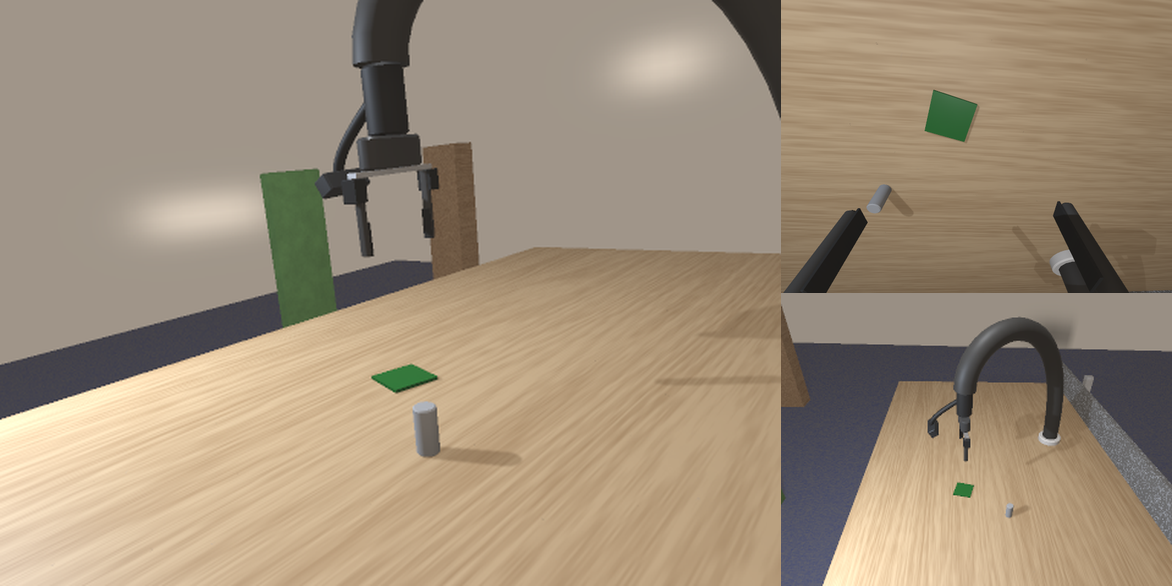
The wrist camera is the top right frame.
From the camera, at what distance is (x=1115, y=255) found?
0.433m

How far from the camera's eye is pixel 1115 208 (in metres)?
0.340

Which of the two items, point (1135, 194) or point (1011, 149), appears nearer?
point (1011, 149)

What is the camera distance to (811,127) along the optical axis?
226 millimetres

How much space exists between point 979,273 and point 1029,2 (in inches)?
21.91

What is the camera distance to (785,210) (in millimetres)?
302

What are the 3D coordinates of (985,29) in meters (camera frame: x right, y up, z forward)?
(0.009, 0.124, 0.180)

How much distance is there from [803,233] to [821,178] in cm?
16.8

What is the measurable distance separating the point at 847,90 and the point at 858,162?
108mm

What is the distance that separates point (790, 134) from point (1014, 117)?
306 mm

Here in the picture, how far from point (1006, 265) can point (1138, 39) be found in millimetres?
501

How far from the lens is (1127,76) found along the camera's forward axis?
21.1 centimetres

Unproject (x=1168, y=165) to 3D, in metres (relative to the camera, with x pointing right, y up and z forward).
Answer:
(0.326, -0.032, 0.288)

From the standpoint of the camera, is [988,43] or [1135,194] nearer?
[988,43]

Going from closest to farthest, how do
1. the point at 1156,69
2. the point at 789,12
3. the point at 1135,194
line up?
the point at 789,12 < the point at 1156,69 < the point at 1135,194

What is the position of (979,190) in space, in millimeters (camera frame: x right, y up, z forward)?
(5, -77, 298)

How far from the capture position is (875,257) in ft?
1.278

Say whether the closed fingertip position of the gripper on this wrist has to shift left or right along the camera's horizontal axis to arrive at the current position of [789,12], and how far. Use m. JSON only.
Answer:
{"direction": "left", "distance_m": 0.174}

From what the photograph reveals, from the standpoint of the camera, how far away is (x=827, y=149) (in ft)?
0.800

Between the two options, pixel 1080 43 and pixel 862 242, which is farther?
pixel 862 242

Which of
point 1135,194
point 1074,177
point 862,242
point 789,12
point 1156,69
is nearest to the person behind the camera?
point 789,12

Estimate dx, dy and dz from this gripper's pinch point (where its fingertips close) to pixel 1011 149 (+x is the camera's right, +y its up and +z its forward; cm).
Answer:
(6.2, 3.2, 16.3)

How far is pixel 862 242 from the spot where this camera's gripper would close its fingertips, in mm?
389

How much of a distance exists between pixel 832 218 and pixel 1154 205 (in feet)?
2.052

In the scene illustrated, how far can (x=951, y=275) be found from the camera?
448 mm

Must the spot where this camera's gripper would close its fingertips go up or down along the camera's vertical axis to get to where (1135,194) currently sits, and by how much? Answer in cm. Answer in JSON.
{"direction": "down", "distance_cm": 5.4}
